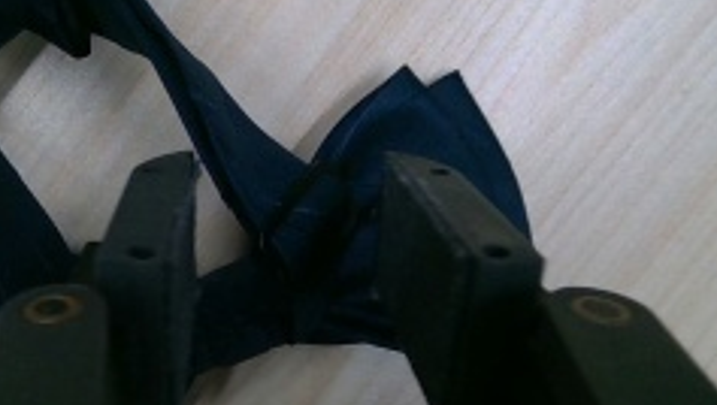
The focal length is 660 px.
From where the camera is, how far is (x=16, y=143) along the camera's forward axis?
115 mm

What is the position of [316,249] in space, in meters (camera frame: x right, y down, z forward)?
(-0.007, 0.007, 0.105)

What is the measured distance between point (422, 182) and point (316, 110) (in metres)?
0.04

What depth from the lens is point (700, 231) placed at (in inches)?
5.69

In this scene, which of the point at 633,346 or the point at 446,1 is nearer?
the point at 633,346

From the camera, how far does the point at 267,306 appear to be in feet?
0.35

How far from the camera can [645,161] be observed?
142 mm

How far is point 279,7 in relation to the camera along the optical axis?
12.4 cm

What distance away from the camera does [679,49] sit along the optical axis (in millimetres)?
142

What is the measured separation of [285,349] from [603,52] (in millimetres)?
85

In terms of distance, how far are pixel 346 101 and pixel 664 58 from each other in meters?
0.06

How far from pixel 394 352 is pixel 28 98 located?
0.282 ft

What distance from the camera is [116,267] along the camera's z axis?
0.07 meters

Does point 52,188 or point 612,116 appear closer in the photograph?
point 52,188

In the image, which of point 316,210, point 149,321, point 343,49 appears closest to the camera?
point 149,321

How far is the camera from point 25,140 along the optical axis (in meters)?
0.12

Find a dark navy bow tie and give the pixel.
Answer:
(58, 131)

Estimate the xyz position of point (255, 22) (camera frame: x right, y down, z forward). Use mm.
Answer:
(-20, -34, 123)
